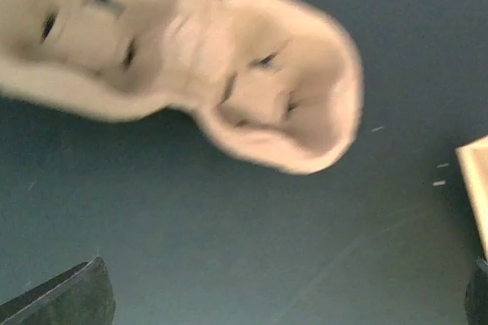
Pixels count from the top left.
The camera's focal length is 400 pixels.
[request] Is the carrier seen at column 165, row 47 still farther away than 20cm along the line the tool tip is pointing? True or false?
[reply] False.
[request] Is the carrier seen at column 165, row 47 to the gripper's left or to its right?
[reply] Pretty sure it's left.
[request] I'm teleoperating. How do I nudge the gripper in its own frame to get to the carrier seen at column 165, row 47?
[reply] Move the gripper 6.7cm to the left, 3.0cm up and 13.8cm forward.
